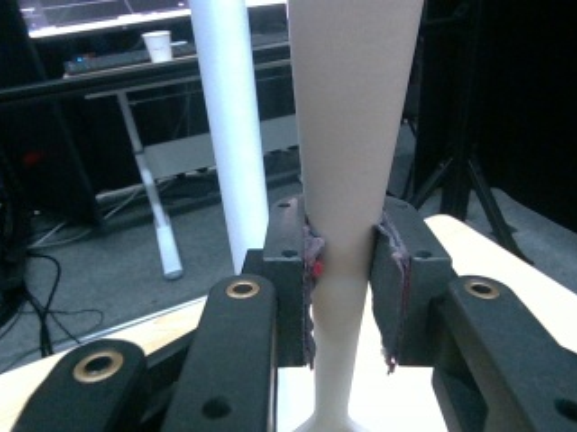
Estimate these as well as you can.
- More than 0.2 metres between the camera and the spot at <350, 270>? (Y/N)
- N
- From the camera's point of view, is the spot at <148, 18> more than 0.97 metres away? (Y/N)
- Y
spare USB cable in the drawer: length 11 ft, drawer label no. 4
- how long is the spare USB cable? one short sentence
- The spare USB cable is 11 ft long.
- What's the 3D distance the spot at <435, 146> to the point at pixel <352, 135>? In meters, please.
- Around 1.662 metres
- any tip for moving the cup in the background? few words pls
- Grip gently, keep it upright.
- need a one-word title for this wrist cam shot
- Grasp
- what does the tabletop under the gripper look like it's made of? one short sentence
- It looks like light-coloured wood or a wood-look laminate.
